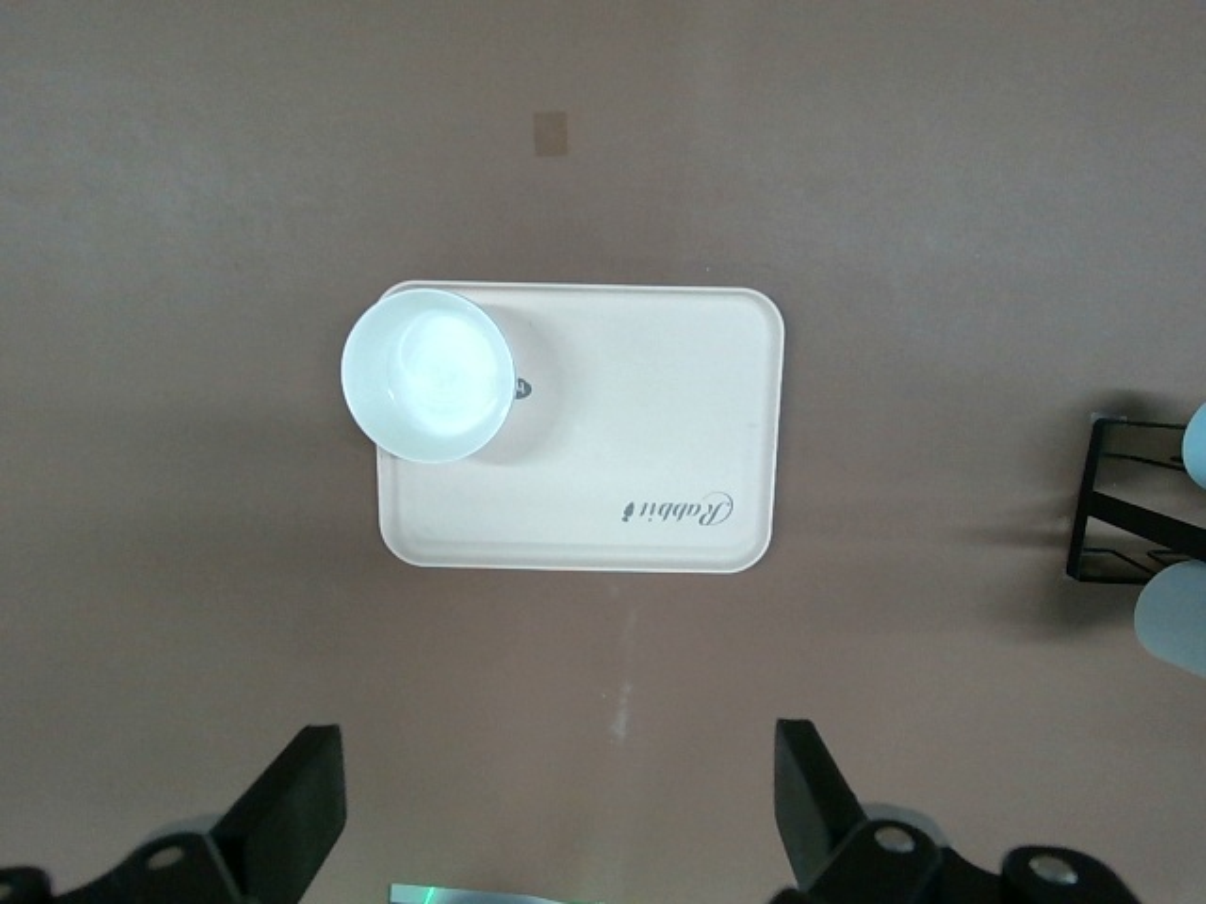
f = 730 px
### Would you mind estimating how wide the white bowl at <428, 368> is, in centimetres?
A gripper closing on the white bowl at <428, 368> needs an opening of about 12.0 cm.

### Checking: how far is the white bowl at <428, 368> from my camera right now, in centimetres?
The white bowl at <428, 368> is at a depth of 53.9 cm.

